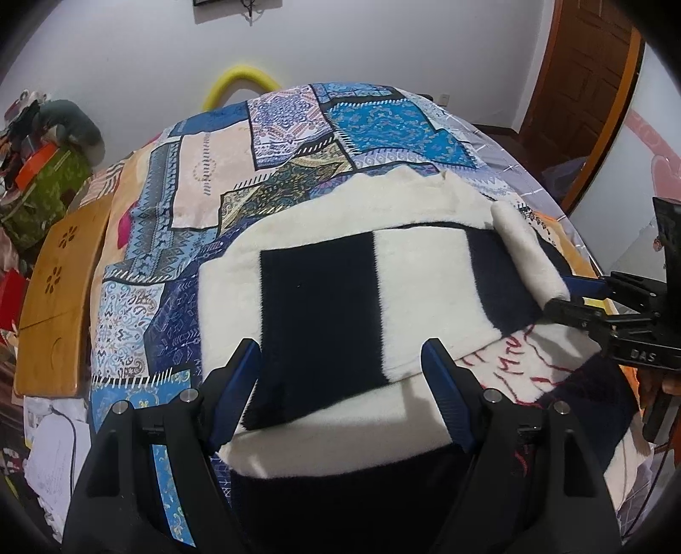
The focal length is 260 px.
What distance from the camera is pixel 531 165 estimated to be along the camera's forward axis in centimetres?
145.5

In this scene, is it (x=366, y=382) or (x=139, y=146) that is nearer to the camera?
(x=366, y=382)

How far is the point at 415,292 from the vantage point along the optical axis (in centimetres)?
20.4

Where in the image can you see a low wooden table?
(55, 294)

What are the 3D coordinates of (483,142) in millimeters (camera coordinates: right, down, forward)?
(358, -335, 526)

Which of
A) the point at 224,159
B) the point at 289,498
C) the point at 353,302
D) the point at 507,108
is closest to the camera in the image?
the point at 289,498

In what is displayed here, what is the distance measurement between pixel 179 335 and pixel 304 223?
0.171 metres

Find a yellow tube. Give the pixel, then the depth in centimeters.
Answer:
(239, 72), 92.5 centimeters

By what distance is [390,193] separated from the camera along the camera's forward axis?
27.3 cm

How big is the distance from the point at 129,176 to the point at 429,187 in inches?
24.54

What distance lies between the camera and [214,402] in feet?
0.230

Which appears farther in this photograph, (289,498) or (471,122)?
(471,122)

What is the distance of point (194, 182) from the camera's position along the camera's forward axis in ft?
1.442

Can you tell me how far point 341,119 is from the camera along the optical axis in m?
0.495

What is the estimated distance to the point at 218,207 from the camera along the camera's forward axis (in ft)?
1.386

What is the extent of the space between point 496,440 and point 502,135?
2.453m

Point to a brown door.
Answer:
(588, 77)

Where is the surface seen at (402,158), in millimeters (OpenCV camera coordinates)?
(92, -176, 359)

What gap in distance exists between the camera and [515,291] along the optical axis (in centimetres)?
21.6

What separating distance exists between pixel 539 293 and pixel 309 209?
0.243m

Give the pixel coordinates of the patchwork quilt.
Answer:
(204,171)

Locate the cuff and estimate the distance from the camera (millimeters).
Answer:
[528,256], 210 millimeters
